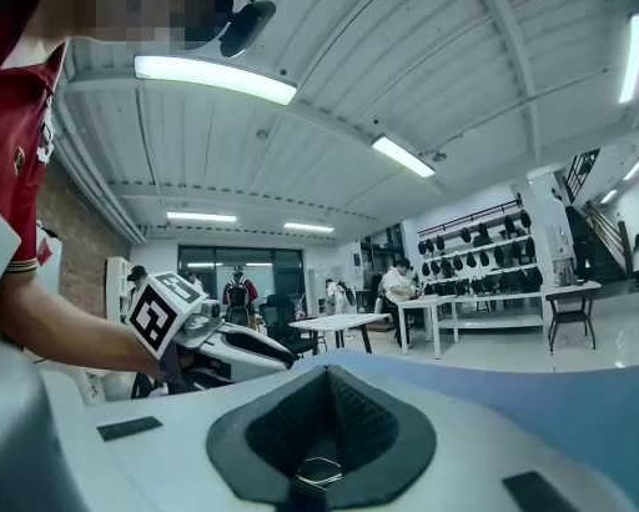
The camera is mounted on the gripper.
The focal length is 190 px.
distance camera to the spot at (x=407, y=377) (metres) ... 0.3
est. distance the spot at (x=227, y=197) to the spot at (x=497, y=344) (metres) ... 4.9
camera-to-spot at (x=247, y=252) distance (metres) ... 4.7
camera depth of the spot at (x=497, y=344) (metres) ... 1.8
line length the spot at (x=388, y=340) to the spot at (x=407, y=377) (metres) ... 3.2
